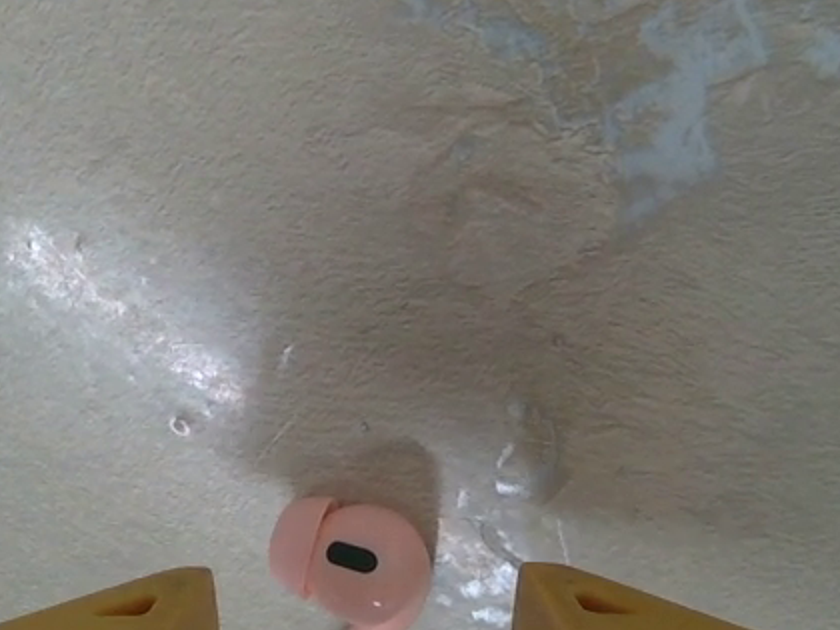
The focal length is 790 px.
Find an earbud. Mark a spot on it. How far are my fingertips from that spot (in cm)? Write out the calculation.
Where the fingertips would meet: pixel (367, 601), depth ≈ 9.4 cm
Earbud: pixel (355, 557), depth ≈ 10.6 cm
Ahead = object depth - fingertip depth = 10.6 - 9.4 = 1.2 cm
Right of the fingertips ≈ -0.2 cm
Down from the fingertips ≈ -0.2 cm
Distance = √(ahead² + right² + down²) = √(1.2² + (-0.2)² + (-0.2)²) = 1.2 cm
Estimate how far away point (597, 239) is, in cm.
9.5
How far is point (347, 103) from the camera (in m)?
0.095
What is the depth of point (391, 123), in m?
0.095
